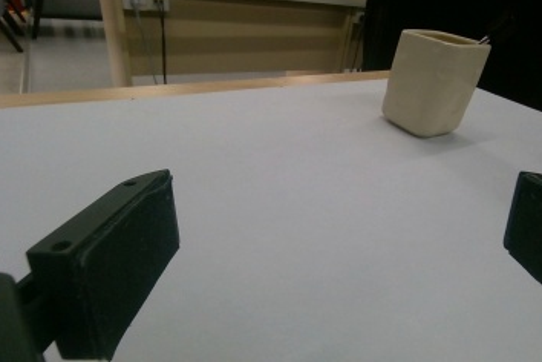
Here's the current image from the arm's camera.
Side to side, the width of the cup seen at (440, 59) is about 9.5 centimeters.
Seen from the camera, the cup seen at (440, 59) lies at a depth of 34.4 centimeters.
